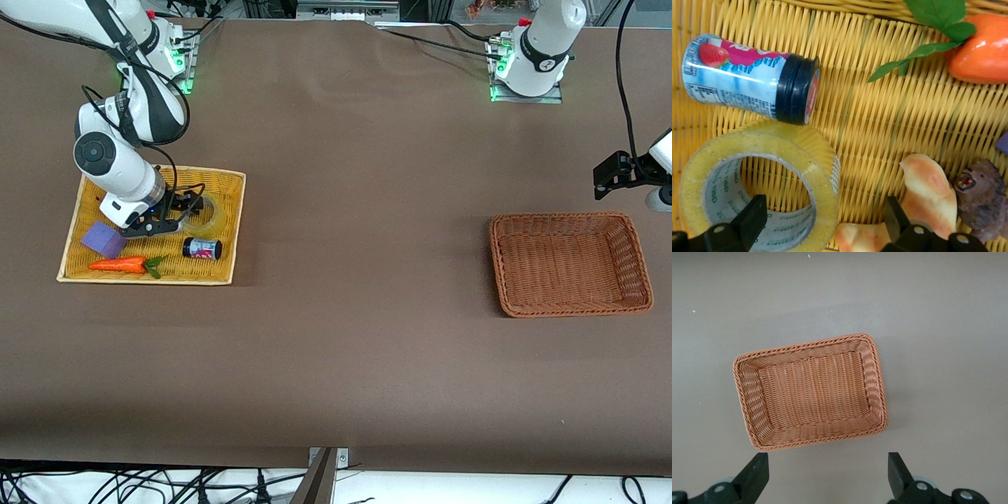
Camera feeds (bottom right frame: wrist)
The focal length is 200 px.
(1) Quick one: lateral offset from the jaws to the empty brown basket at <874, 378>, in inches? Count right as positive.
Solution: 3.5
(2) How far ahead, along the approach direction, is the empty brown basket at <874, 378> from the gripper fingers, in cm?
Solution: 33.0
